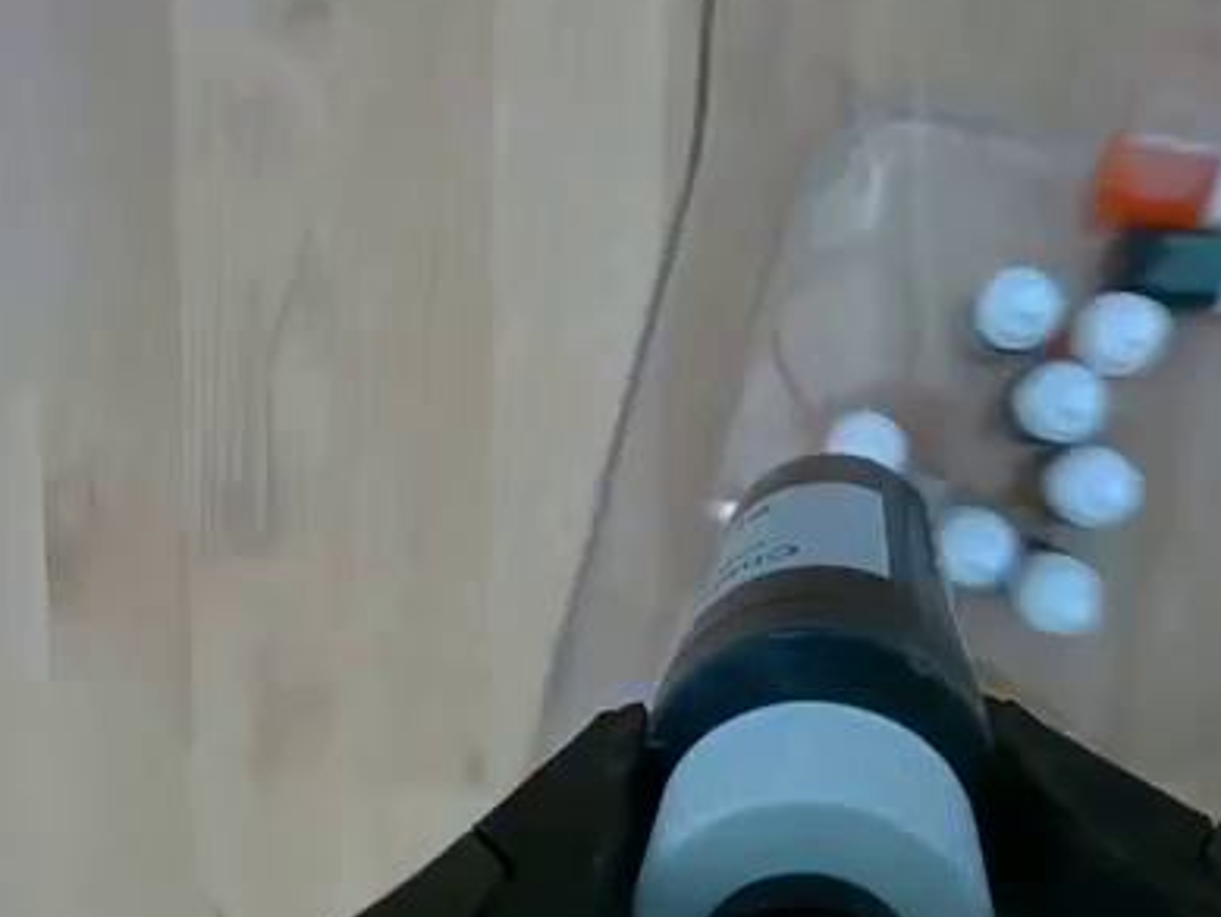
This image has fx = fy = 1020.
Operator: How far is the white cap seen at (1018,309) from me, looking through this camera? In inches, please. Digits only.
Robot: 8.8
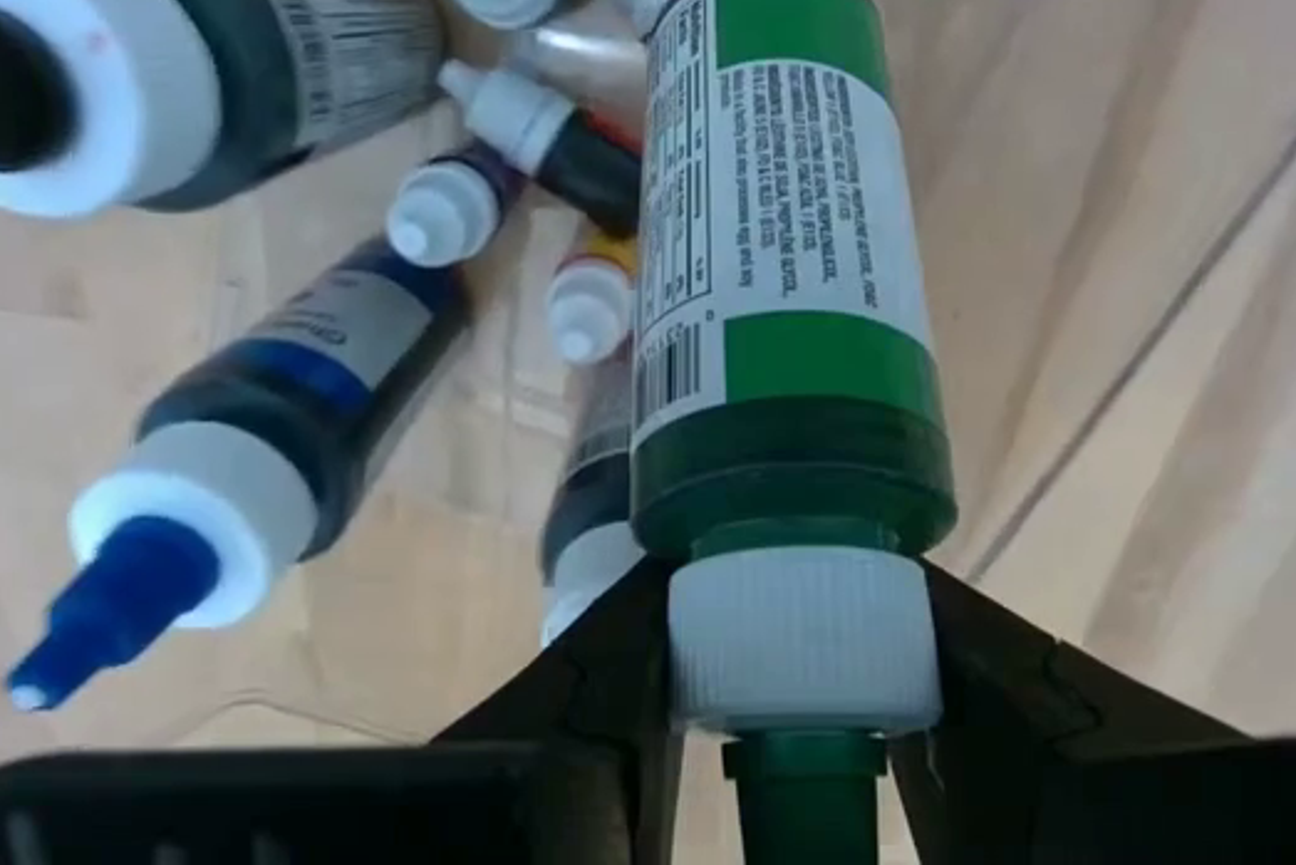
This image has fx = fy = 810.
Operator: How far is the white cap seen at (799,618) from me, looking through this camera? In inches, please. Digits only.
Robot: 2.9
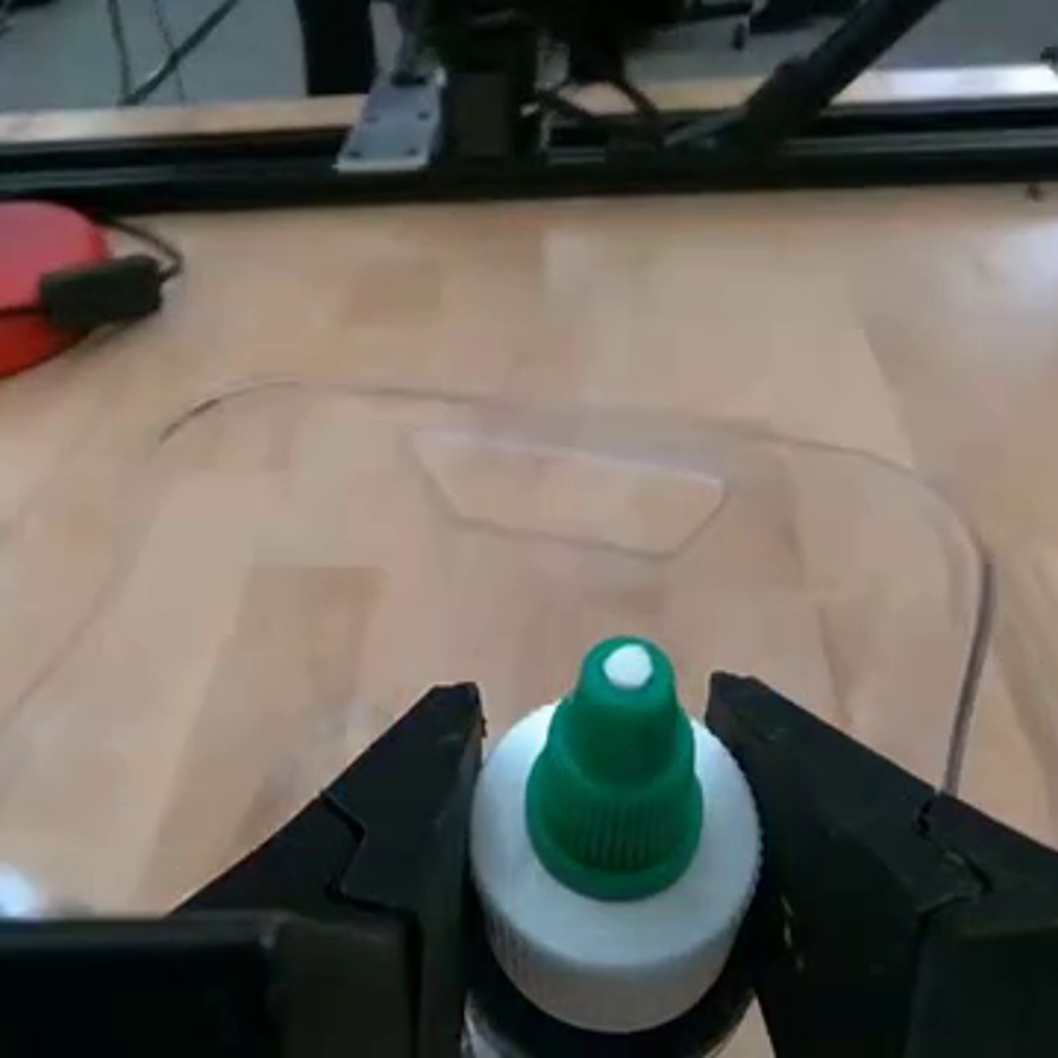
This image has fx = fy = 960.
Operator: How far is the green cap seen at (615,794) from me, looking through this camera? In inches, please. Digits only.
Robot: 3.0
